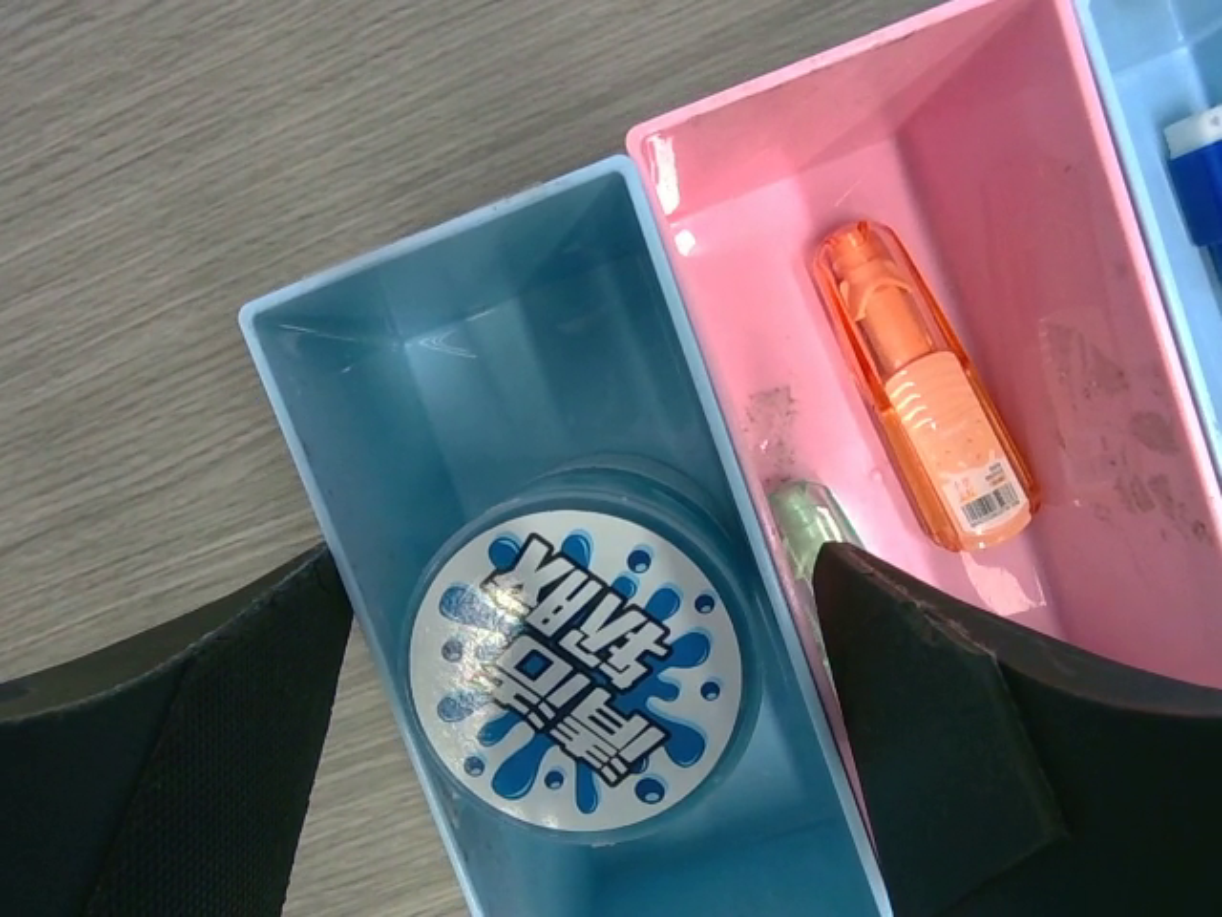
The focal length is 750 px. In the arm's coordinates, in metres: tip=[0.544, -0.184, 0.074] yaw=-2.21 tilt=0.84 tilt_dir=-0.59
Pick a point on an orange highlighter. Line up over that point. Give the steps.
Orange highlighter: at (965, 476)
Going straight down, the gripper lands at: (595, 554)
Gap right in the image ≈ 0.086 m
Gap up in the image ≈ 0.014 m
Image right, in the arm's axes = (cos(yaw), sin(yaw)) = (cos(-2.21), sin(-2.21)) = (-0.597, -0.803)
Image up, in the arm's axes = (-sin(yaw), cos(yaw)) = (0.803, -0.597)
Move = gap right · image right + gap up · image up = 0.086 · (-0.597, -0.803) + 0.014 · (0.803, -0.597) = (-0.040, -0.077) m
New position = tip + move = (0.544, -0.184) + (-0.040, -0.077) = (0.504, -0.261) m
Distance to move = √((-0.040)² + (-0.077)²) = 0.087 m
Already lined up (within 0.02 m)? 0.087 ≥ 0.02, so no
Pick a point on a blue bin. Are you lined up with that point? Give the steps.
Blue bin: at (489, 390)
Going straight down, the gripper lands at: (595, 554)
Gap right in the image ≈ -0.031 m
Gap up in the image ≈ 0.035 m
Image right, in the arm's axes = (cos(yaw), sin(yaw)) = (cos(-2.21), sin(-2.21)) = (-0.597, -0.803)
Image up, in the arm's axes = (-sin(yaw), cos(yaw)) = (0.803, -0.597)
Move = gap right · image right + gap up · image up = -0.031 · (-0.597, -0.803) + 0.035 · (0.803, -0.597) = (0.047, 0.004) m
New position = tip + move = (0.544, -0.184) + (0.047, 0.004) = (0.591, -0.180) m
Distance to move = √(0.047² + 0.004²) = 0.047 m
Lined up (within 0.02 m)? 0.047 ≥ 0.02, so no
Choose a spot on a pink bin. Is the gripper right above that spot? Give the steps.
Pink bin: at (951, 125)
Going straight down, the gripper lands at: (595, 554)
Gap right in the image ≈ 0.075 m
Gap up in the image ≈ 0.090 m
Image right, in the arm's axes = (cos(yaw), sin(yaw)) = (cos(-2.21), sin(-2.21)) = (-0.597, -0.803)
Image up, in the arm's axes = (-sin(yaw), cos(yaw)) = (0.803, -0.597)
Move = gap right · image right + gap up · image up = 0.075 · (-0.597, -0.803) + 0.090 · (0.803, -0.597) = (0.027, -0.114) m
New position = tip + move = (0.544, -0.184) + (0.027, -0.114) = (0.571, -0.298) m
Distance to move = √(0.027² + (-0.114)²) = 0.117 m
Lined up (within 0.02 m)? 0.117 ≥ 0.02, so no
